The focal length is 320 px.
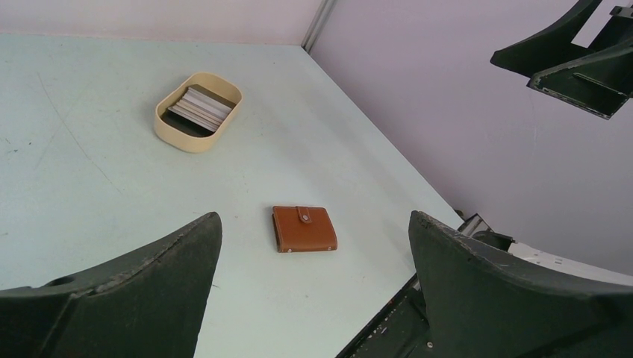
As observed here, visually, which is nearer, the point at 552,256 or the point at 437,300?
the point at 437,300

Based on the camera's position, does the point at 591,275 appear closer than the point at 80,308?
No

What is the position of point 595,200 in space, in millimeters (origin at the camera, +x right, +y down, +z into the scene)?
(584, 42, 669)

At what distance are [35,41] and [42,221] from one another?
0.352 m

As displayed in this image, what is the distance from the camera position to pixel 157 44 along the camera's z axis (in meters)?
0.672

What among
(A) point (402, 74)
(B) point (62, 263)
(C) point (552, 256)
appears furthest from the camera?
(A) point (402, 74)

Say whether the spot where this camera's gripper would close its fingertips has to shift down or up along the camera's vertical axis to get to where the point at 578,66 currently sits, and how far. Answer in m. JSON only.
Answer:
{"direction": "up", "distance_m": 0.121}

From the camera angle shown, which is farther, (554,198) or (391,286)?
(554,198)

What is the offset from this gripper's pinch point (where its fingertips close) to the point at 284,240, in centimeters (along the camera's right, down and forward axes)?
(-5.0, 7.5, 34.2)

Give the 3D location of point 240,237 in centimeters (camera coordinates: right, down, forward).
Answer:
(-11.6, 8.6, 48.1)

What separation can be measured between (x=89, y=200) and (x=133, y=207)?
0.051m

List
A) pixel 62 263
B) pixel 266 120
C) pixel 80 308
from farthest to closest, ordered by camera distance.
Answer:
pixel 266 120
pixel 62 263
pixel 80 308

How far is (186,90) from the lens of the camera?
597 mm

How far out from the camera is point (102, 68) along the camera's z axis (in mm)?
561

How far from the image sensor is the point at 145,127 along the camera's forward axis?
52.6cm

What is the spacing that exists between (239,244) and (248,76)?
44.3 centimetres

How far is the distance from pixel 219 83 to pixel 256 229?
1.043 ft

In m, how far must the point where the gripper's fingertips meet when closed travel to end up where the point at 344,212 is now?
0.473

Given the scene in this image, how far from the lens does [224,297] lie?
41.7 cm

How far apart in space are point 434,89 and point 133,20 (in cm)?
69.8

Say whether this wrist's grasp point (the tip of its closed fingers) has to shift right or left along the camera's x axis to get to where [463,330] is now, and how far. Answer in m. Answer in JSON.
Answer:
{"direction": "right", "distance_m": 0.044}

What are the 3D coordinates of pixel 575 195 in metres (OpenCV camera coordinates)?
(0.558, 0.032, 0.690)

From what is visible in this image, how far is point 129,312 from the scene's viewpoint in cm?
7.6

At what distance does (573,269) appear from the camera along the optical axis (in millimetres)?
464

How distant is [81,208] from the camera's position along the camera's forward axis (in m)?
0.404

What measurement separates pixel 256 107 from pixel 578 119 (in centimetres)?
67.0

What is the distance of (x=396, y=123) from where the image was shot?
36.21 inches
